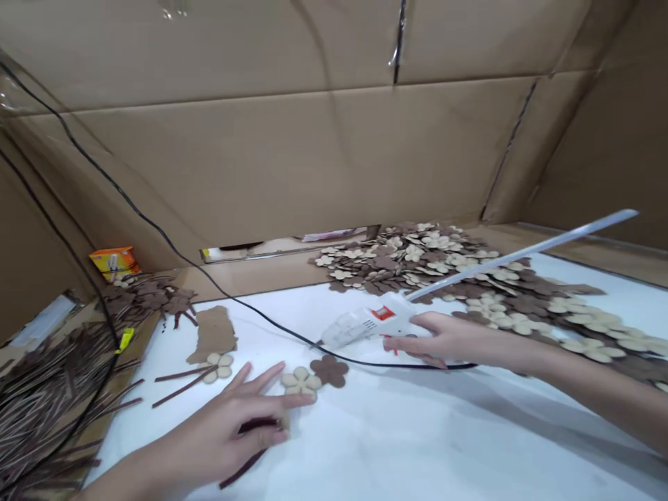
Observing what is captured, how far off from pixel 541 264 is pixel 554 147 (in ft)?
1.396

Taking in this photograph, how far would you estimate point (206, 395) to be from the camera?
9.22 inches

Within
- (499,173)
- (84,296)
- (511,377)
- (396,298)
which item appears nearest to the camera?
(396,298)

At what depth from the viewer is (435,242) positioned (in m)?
0.529

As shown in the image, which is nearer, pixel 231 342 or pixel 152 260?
pixel 231 342

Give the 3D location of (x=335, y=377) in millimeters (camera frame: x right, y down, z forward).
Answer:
(-2, 199, 270)

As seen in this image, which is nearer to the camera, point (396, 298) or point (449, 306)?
point (396, 298)

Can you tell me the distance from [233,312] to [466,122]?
0.726 metres

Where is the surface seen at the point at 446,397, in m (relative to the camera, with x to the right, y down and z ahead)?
(0.110, 0.204, 0.266)

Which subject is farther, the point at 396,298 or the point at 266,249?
the point at 266,249

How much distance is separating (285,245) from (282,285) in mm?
224

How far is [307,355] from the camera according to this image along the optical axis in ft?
0.983

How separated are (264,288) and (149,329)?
22.1 centimetres

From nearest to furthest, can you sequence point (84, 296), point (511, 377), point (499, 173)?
point (511, 377)
point (84, 296)
point (499, 173)

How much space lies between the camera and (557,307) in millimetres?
398

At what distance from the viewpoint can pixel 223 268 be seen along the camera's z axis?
51.2 centimetres

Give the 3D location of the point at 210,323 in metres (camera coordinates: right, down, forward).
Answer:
(-0.212, 0.166, 0.337)

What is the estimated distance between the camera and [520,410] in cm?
26.4

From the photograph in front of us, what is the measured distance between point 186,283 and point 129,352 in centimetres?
20.2

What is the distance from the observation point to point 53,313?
314 millimetres

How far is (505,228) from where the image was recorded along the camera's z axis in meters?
0.799

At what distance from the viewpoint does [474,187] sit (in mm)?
681

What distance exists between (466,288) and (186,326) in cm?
48.6
